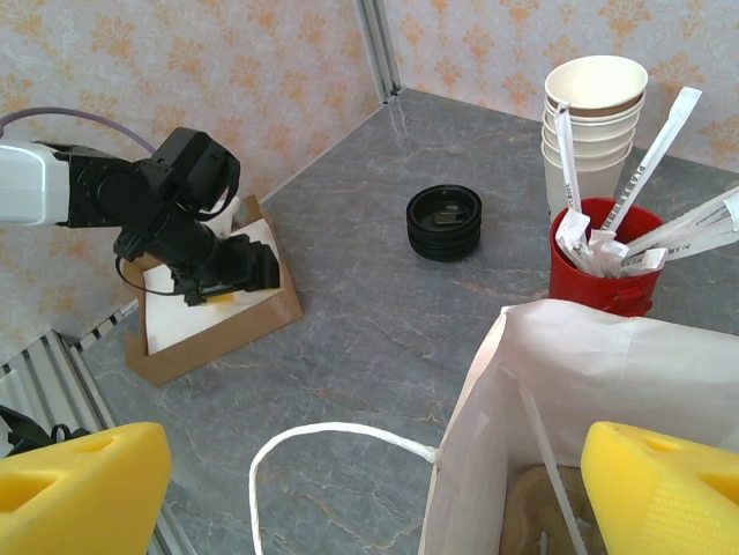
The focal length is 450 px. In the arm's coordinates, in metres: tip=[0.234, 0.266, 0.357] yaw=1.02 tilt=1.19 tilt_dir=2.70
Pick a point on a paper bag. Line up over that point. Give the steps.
Paper bag: at (586, 364)
Spot straight below the gripper: (441, 536)
Gap right in the picture ≈ 0.071 m
Gap up in the picture ≈ 0.070 m
Picture right, in the arm's axes = (cos(yaw), sin(yaw)) = (cos(1.02), sin(1.02)) = (0.523, 0.852)
Picture up, in the arm's axes = (-sin(yaw), cos(yaw)) = (-0.852, 0.523)
Move = gap right × picture right + gap up × picture up = 0.071 × (0.523, 0.852) + 0.070 × (-0.852, 0.523) = (-0.023, 0.097) m
Target = tip + move = (0.234, 0.266) + (-0.023, 0.097) = (0.211, 0.363) m
Distance to move = √((-0.023)² + 0.097²) = 0.100 m
Lined up already (within 0.02 m)? 0.100 ≥ 0.02, so no
